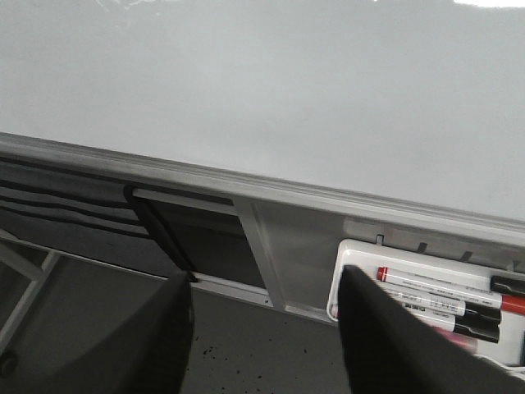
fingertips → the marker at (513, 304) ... 13.7 inches
